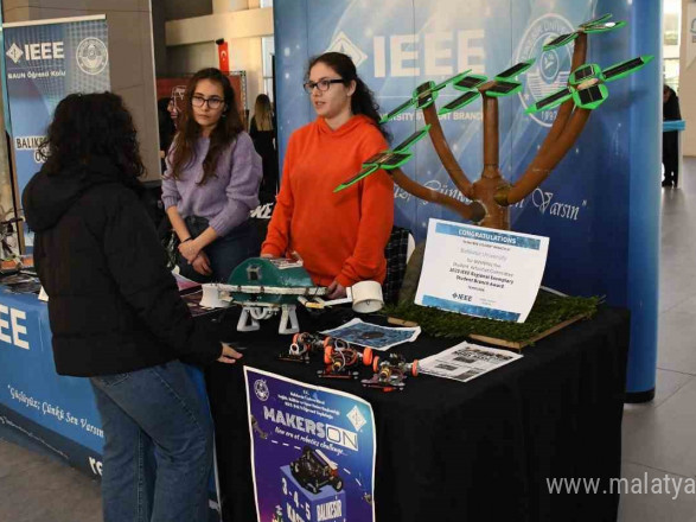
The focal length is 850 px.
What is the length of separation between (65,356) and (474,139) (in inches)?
87.4

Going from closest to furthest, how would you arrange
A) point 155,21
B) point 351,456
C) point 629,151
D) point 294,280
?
point 351,456, point 294,280, point 629,151, point 155,21

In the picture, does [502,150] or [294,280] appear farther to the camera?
[502,150]

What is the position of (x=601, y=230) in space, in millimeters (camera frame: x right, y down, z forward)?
(981, -117, 3277)

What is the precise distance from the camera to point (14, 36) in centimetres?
477

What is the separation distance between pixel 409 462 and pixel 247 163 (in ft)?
4.82

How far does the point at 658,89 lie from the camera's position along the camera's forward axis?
10.4 feet

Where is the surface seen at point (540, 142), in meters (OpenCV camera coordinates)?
(0.77, -0.47, 3.39)

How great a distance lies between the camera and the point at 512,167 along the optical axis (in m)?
3.49

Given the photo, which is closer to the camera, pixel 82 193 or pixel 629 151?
pixel 82 193

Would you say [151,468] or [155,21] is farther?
[155,21]

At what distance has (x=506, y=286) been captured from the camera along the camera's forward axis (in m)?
2.20

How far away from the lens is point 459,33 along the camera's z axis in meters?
3.59

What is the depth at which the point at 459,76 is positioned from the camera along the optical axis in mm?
2278

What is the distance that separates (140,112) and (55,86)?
3844mm

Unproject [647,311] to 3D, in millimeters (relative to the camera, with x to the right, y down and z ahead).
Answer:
(1198, 201, 3388)

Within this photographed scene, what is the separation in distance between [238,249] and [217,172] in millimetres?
305

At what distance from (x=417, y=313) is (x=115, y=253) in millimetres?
849

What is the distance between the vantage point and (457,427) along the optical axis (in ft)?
5.74

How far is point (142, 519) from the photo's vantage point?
2.22 meters

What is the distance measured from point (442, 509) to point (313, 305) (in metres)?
0.69

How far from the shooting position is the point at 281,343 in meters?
2.19

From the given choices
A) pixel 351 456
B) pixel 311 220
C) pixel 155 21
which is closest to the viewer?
pixel 351 456
